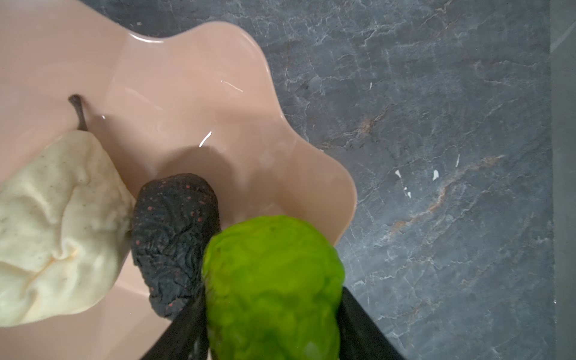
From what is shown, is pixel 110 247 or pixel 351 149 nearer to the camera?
pixel 110 247

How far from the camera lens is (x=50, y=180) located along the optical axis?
0.094m

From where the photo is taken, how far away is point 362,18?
0.194 m

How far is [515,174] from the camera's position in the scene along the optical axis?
0.240 m

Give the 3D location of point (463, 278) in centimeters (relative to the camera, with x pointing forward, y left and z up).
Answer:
(22.5, -20.9, -10.4)

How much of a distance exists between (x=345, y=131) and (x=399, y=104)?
0.068 meters

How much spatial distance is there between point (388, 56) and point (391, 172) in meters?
0.108

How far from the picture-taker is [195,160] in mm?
148

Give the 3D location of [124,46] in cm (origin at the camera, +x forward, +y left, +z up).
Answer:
(10.7, 8.0, 6.6)

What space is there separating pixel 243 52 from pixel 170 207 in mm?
86

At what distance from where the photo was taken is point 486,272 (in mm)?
232

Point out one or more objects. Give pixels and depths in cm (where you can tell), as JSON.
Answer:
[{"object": "peach plate", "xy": [187, 78], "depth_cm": 11.8}, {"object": "dark avocado", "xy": [174, 237], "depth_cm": 10.7}, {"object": "lime-green fruit", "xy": [271, 265]}, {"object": "cream-white pear", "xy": [56, 224], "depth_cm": 9.1}]

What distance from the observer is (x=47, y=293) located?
9.0 cm

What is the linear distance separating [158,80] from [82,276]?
0.103 metres

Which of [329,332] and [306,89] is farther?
[306,89]

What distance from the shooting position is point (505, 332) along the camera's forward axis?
240mm

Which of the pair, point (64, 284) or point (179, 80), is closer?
point (64, 284)

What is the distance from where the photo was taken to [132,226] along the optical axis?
4.22 inches
